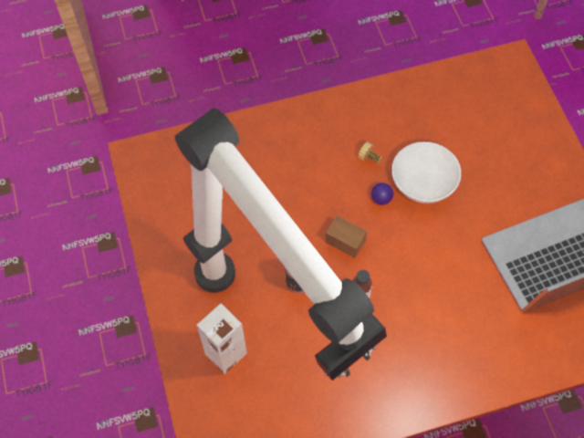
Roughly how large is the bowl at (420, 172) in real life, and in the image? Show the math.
Physical span: about 16.7 cm
Opposite edges: (392, 172), (460, 172)
Span in the image = 460 - 392 = 68 px
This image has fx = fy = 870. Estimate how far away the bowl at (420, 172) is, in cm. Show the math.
Distance from the camera = focal length * physical span / span in the image = 870 * 16.7 / 68 = 213.7 cm
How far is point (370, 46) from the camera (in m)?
3.293
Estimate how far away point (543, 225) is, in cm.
213.8
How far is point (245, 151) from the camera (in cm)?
226.0
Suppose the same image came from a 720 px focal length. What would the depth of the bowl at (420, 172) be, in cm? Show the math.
Distance from the camera = focal length * physical span / span in the image = 720 * 16.7 / 68 = 176.8 cm
